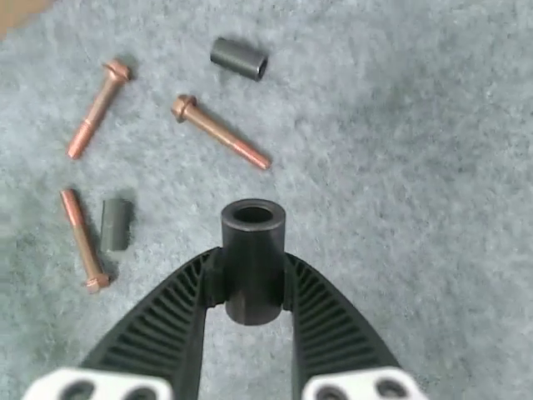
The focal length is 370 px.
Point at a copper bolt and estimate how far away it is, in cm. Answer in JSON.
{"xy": [117, 72], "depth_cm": 25.1}
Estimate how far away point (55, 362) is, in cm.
27.3
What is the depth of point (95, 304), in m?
0.270
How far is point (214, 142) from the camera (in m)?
0.259
